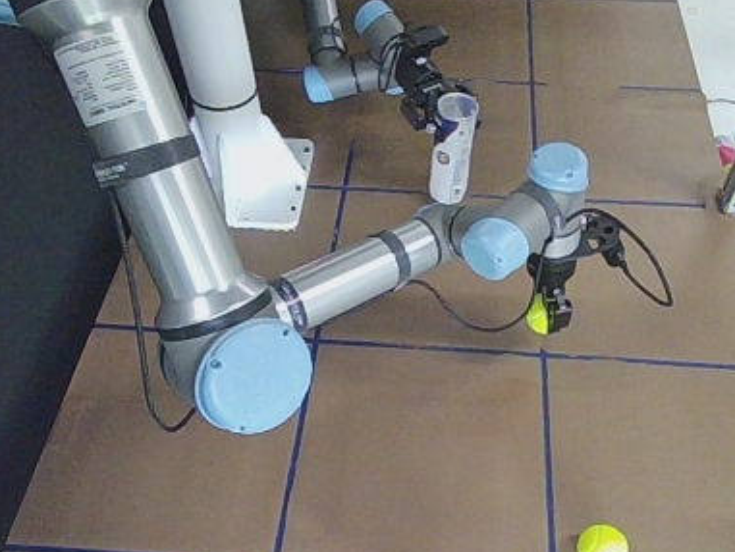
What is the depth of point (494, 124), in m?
1.617
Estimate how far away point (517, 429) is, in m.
1.156
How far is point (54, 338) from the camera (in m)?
1.325
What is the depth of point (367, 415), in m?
1.166
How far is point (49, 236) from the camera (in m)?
1.260
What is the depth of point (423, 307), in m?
1.301
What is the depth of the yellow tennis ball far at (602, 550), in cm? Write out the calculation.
Actual size ≈ 6.7 cm
Opposite edges: (577, 550), (627, 550)
Size in the image = 627 − 577 = 50 px
Focal length ≈ 710 px
Distance from the camera = focal length × actual size / size in the image = 710 × 6.7 / 50 = 95.1 cm
